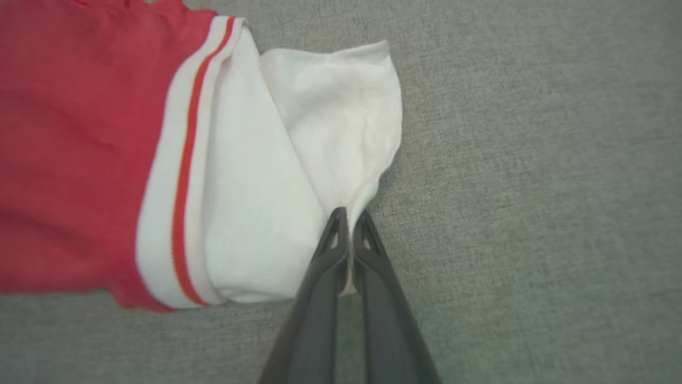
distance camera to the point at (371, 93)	112 mm.
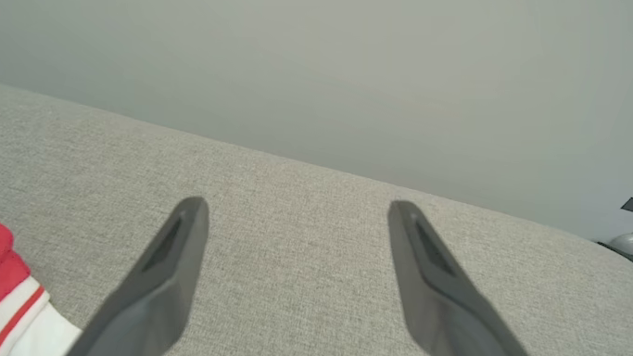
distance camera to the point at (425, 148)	553 mm.
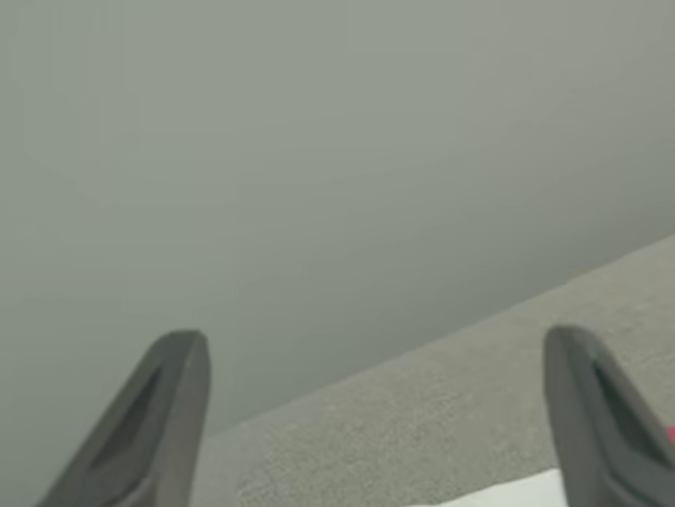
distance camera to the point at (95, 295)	569 mm.
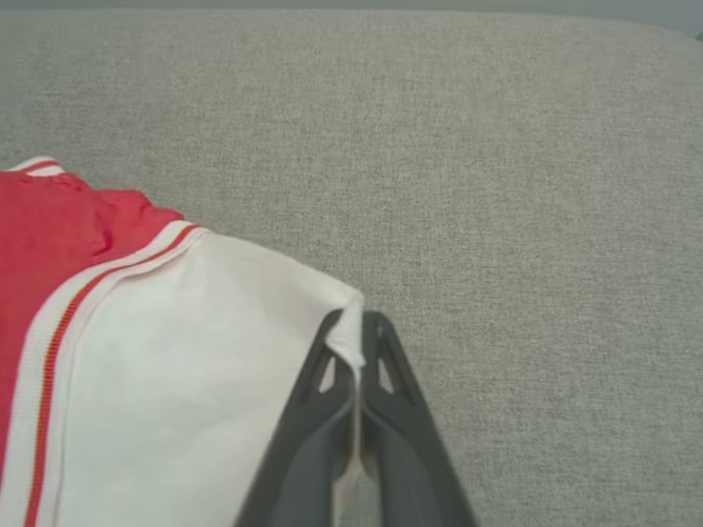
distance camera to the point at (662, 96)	279 mm.
